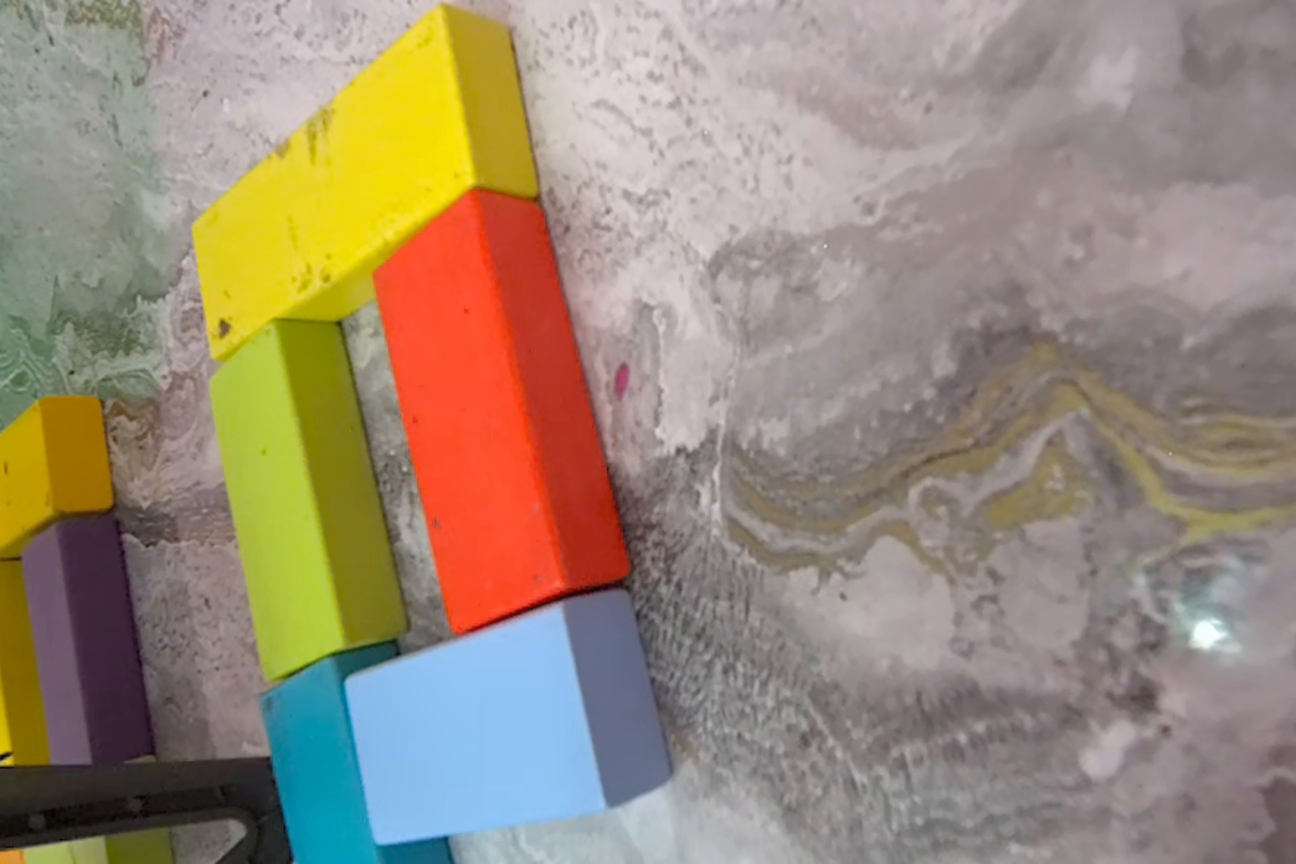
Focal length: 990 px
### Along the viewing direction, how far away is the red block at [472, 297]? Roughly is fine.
15 centimetres

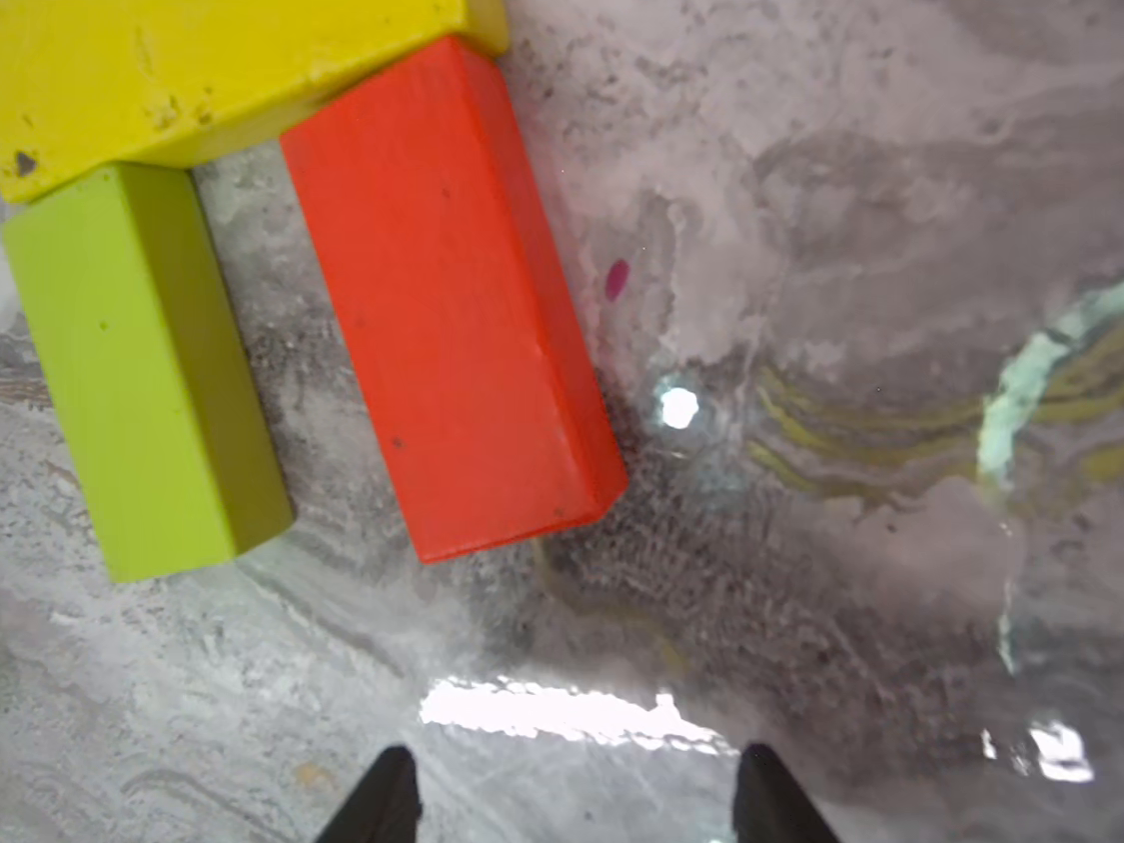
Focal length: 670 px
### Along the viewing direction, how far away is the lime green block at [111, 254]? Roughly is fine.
11 centimetres

